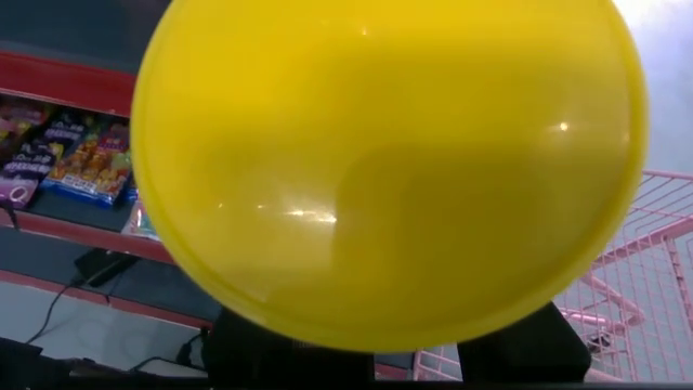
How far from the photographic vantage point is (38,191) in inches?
28.65

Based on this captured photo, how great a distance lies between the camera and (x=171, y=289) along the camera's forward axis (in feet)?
3.462

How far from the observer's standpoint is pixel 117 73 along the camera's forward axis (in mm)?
316

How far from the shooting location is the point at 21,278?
1.043 metres

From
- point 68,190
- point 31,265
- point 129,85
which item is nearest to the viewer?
point 129,85

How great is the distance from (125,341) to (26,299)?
0.341m

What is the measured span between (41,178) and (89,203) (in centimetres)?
12.5

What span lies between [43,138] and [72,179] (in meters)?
0.161

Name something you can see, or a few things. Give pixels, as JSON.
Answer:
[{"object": "pink wire cart", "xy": [650, 271]}]

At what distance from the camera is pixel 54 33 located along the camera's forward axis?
0.343 m

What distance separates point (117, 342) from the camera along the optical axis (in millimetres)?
1049

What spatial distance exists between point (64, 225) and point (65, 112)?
29.0 cm

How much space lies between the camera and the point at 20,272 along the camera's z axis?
3.399 feet

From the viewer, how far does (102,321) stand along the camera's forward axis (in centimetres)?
106.9

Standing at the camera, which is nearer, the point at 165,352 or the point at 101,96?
the point at 101,96

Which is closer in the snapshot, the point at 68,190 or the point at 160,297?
the point at 68,190

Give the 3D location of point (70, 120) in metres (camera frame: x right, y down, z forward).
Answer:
(-0.620, -0.172, 0.808)

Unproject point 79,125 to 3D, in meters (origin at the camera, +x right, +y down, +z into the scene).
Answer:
(-0.595, -0.160, 0.801)
